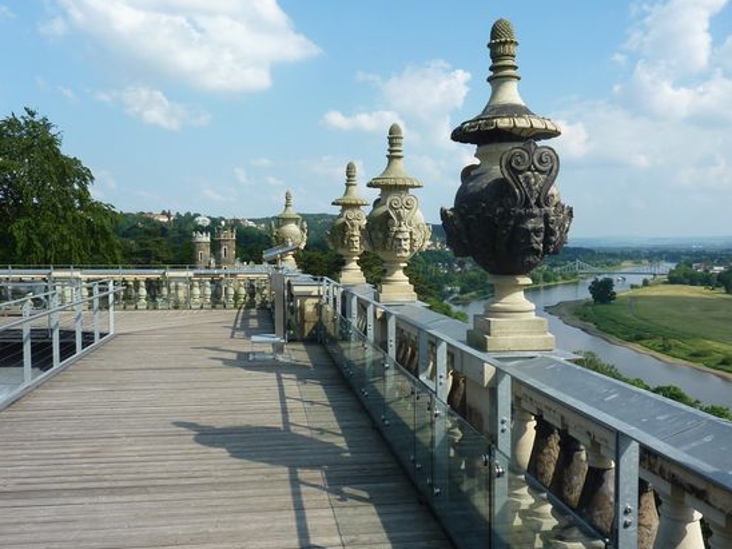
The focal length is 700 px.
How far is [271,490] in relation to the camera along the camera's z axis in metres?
4.97

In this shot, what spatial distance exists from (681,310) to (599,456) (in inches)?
2330

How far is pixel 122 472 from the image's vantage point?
543cm

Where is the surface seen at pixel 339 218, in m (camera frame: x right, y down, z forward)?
(-0.43, -0.93, 11.49)

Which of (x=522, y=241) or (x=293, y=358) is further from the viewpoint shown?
(x=293, y=358)

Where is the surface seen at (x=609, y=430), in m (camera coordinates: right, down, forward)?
(0.93, 0.60, 2.67)

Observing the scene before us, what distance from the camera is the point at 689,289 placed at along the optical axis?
6533 centimetres

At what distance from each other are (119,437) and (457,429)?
3.78 m

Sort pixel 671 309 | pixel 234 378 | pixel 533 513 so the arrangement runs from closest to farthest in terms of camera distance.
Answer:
pixel 533 513, pixel 234 378, pixel 671 309

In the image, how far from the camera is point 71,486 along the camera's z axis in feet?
16.8

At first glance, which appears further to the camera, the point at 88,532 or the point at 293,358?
the point at 293,358

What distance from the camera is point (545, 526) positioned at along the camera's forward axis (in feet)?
8.87

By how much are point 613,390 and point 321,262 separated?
5811 cm

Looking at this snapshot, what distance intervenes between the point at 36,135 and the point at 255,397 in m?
37.7

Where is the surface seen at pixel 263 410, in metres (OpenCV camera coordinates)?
(-1.07, 1.43, 7.35)

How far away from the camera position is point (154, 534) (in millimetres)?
4232

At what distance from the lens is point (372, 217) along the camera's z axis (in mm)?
8893

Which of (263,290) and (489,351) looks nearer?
(489,351)

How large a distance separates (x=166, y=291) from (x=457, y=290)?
62.5 m

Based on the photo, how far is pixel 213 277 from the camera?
60.5ft

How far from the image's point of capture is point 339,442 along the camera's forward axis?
6091 millimetres

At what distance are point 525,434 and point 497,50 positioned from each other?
2.76 metres

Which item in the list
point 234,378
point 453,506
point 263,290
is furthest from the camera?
point 263,290
